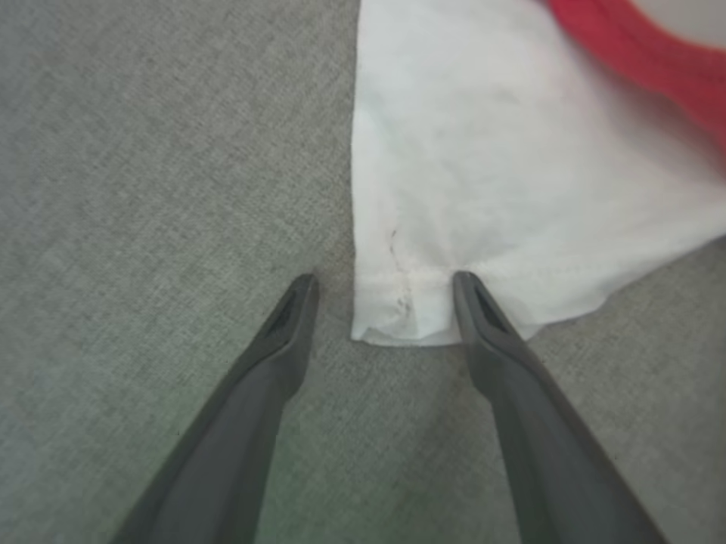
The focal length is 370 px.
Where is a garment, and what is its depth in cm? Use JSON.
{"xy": [542, 182], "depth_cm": 9.6}
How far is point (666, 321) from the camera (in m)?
0.099
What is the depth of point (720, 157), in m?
0.098
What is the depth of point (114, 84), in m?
0.097
